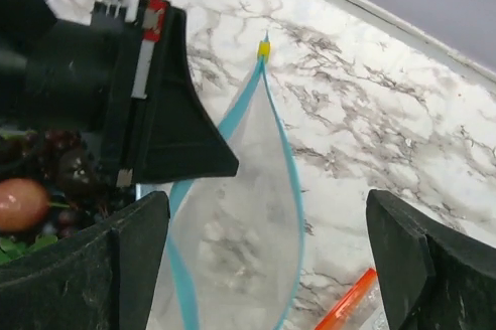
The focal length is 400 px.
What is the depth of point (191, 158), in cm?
24.8
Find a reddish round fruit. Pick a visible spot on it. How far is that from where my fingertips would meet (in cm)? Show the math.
Where the fingertips would meet: pixel (266, 197), depth ≈ 14.9 cm
Reddish round fruit: pixel (15, 204), depth ≈ 41.8 cm
Ahead = object depth - fingertip depth = 41.8 - 14.9 = 26.9 cm
Right of the fingertips ≈ -28.1 cm
Down from the fingertips ≈ 4.2 cm
Total distance = √(ahead² + right² + down²) = √(26.9² + (-28.1)² + 4.2²) = 39.1 cm
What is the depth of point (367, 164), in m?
0.535
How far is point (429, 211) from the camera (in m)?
0.512
